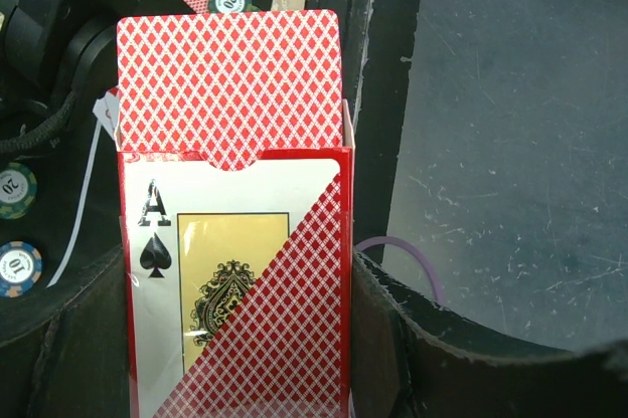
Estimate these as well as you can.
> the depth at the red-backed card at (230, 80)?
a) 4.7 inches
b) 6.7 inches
a)
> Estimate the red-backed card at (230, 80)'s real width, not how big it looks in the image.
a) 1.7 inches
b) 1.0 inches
a)
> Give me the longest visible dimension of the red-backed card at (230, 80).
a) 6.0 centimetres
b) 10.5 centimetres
a)
